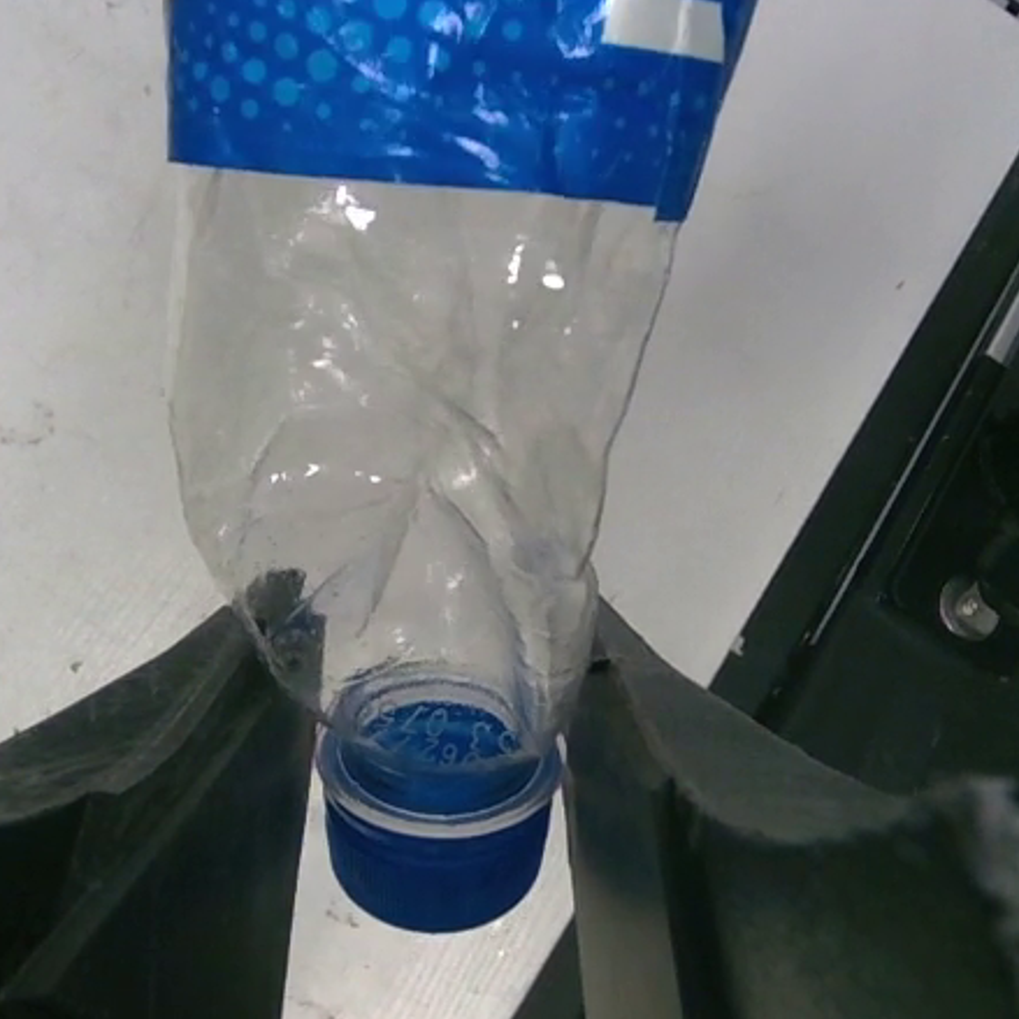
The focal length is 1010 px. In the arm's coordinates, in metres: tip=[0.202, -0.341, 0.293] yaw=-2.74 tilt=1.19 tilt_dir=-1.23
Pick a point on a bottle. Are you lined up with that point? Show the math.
Bottle: pixel (453, 70)
Going straight down, the gripper lands at: (431, 597)
Gap right in the picture ≈ -0.008 m, ignoring height (the point only appears right of the landing spot because of the viewpoint)
Gap up in the picture ≈ 0.034 m
Picture right, in the arm's axes = (cos(yaw), sin(yaw)) = (cos(-2.74), sin(-2.74)) = (-0.920, -0.391)
Picture up, in the arm's axes = (-sin(yaw), cos(yaw)) = (0.391, -0.920)
Move = gap right · picture right + gap up · picture up = -0.008 · (-0.920, -0.391) + 0.034 · (0.391, -0.920) = (0.021, -0.028) m
Target = tip + move = (0.202, -0.341) + (0.021, -0.028) = (0.223, -0.369) m
Length of the move = √(0.021² + (-0.028)²) = 0.035 m
Lined up (within 0.02 m)? 0.035 ≥ 0.02, so no
